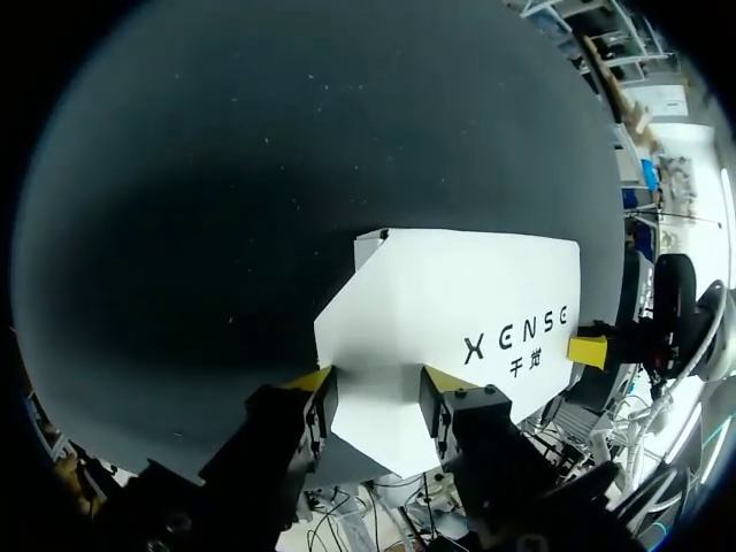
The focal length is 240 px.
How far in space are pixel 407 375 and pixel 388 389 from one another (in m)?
0.012

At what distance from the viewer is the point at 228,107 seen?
9.6cm

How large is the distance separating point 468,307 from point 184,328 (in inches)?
6.48

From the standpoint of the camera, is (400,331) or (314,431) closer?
(314,431)

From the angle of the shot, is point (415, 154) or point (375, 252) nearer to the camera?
point (375, 252)

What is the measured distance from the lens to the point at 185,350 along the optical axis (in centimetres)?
11.0

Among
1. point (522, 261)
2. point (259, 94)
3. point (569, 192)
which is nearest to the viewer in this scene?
point (259, 94)

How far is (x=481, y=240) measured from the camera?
12.4 centimetres

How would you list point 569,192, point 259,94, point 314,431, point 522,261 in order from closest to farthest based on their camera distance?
point 314,431 < point 259,94 < point 522,261 < point 569,192

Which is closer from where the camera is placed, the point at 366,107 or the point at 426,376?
the point at 426,376

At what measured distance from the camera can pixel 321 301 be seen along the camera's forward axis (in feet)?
0.447

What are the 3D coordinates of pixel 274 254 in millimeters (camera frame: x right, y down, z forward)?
(-57, -16, 123)

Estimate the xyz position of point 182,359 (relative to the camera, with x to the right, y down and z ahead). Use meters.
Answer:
(-0.123, 0.047, 0.109)

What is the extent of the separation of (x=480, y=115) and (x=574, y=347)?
0.746ft

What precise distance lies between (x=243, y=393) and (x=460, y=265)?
151mm

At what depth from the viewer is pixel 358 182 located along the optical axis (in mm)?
133

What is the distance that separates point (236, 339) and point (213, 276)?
1.53 inches

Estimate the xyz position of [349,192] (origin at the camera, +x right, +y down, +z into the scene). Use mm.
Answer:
(-17, -53, 132)

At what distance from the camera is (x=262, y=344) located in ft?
0.418

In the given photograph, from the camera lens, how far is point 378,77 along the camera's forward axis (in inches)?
4.87

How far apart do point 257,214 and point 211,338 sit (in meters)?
0.077

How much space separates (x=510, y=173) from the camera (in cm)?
17.4

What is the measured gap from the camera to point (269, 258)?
0.122m
